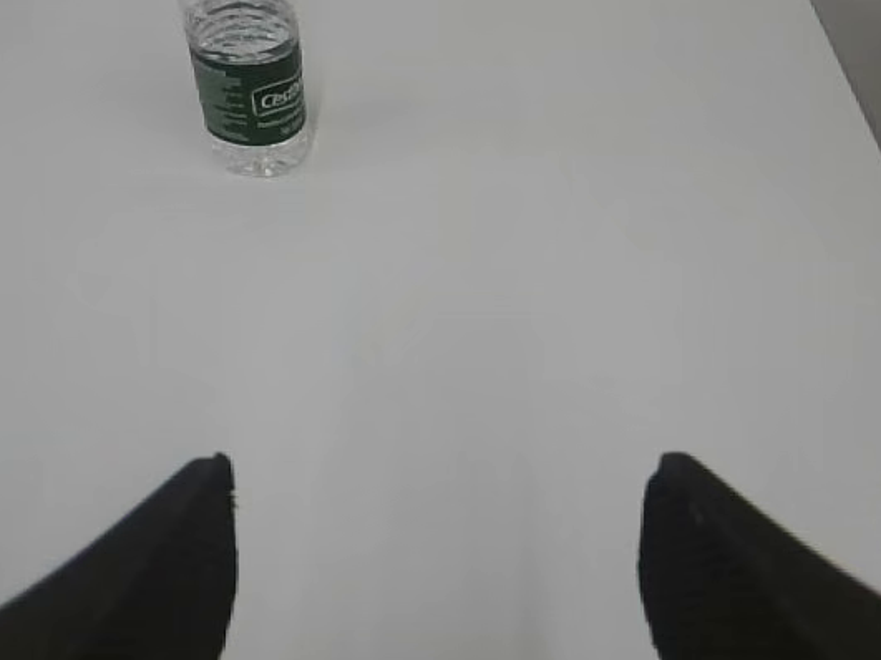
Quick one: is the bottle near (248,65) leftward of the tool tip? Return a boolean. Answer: true
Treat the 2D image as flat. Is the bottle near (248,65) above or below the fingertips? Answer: above
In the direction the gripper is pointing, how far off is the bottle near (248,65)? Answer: 0.35 meters
